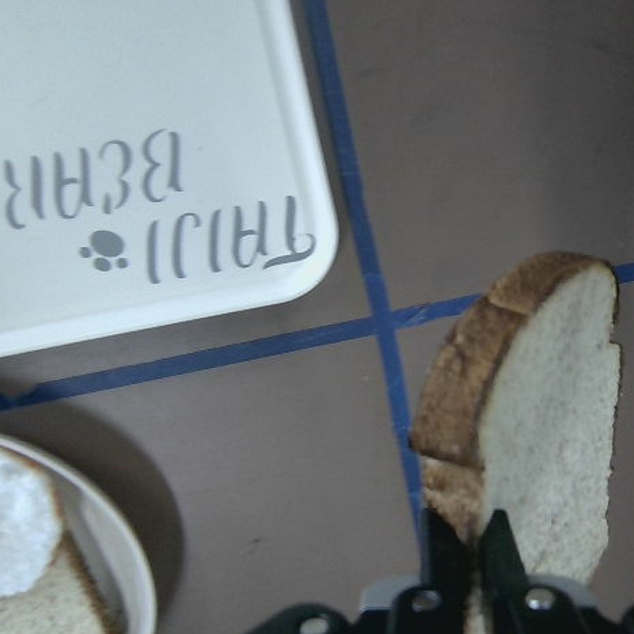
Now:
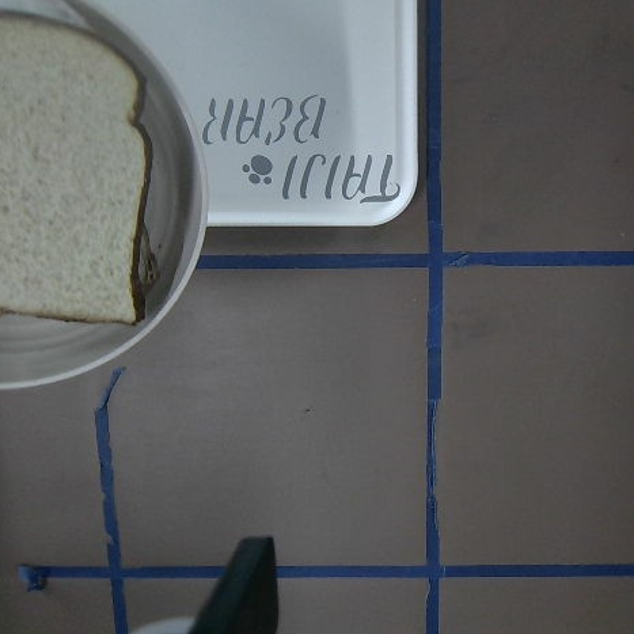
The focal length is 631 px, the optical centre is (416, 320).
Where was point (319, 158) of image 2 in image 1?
[190, 218]
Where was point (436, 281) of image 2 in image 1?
[390, 350]
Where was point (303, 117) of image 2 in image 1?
[151, 164]
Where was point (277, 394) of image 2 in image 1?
[207, 533]
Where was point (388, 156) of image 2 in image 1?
[289, 198]
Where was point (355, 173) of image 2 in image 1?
[246, 229]
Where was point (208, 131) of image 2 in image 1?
[13, 209]
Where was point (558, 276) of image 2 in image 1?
hidden
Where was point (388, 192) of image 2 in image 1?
[300, 247]
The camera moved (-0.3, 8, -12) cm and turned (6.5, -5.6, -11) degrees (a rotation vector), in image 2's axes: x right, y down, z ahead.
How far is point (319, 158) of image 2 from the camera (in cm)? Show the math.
In image 1: (190, 218)
Lens distortion: small
With the camera's turn undone = (190, 218) rotated by (-6.5, 5.6, 11) degrees = (276, 258)
Shift in y = 258 - 158 = 100 px
Pixels from centre = 258 - 320 = -62 px
Depth = (focal length * move down - pixels from centre * move ahead) / shift = (631 * 8 - (-62) * (-12)) / 100 = (5048 - 744) / 100 = 4304 / 100 = 43.0 cm
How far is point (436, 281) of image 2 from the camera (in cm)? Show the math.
In image 1: (390, 350)
Lens distortion: small
With the camera's turn undone = (390, 350) rotated by (-6.5, 5.6, 11) degrees = (439, 422)
Shift in y = 422 - 281 = 141 px
Pixels from centre = 422 - 320 = 102 px
Depth = (focal length * move down - pixels from centre * move ahead) / shift = (631 * 8 - 102 * (-12)) / 141 = (5048 - (-1224)) / 141 = 6272 / 141 = 44.5 cm
